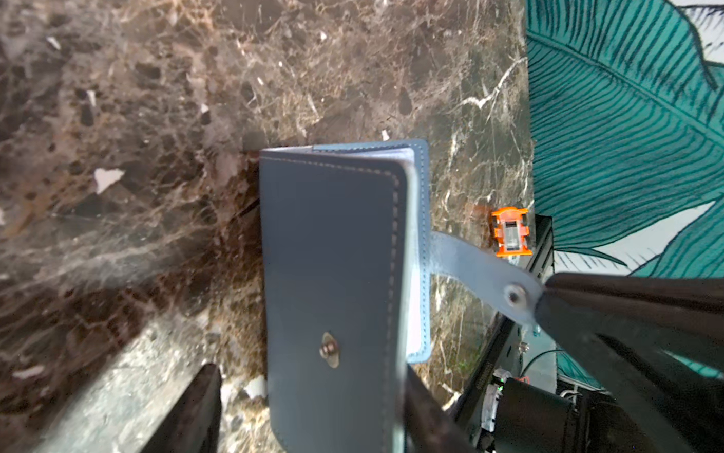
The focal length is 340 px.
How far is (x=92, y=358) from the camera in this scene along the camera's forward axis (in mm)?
93

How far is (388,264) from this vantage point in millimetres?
80

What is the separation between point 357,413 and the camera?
9.7 cm

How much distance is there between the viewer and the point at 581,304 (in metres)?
0.136

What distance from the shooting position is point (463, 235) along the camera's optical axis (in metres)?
0.313

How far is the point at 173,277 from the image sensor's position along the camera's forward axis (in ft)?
0.362

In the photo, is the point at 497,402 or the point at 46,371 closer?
the point at 46,371

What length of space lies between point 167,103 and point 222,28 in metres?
0.035

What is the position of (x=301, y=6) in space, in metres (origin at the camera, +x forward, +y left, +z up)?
(0.141, 0.027, 0.091)

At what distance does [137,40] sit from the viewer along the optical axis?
9.0cm

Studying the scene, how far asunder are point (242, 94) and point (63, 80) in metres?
0.058

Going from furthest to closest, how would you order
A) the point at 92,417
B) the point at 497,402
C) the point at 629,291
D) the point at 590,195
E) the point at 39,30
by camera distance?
the point at 590,195, the point at 497,402, the point at 629,291, the point at 92,417, the point at 39,30

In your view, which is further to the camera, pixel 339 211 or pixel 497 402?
pixel 497 402

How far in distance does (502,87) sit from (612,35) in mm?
191

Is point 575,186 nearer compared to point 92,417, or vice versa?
point 92,417

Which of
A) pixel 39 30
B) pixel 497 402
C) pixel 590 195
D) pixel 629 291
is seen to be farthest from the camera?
pixel 590 195

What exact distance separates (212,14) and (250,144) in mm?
45

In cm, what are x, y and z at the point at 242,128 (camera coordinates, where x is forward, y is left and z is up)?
(12.5, 4.6, 3.5)

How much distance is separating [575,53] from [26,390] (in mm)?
584

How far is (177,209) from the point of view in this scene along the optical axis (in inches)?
4.25

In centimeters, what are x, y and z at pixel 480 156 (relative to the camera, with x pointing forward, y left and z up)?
(33.1, -10.4, 6.1)

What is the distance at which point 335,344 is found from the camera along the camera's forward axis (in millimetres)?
100

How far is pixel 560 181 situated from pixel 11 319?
1.989ft
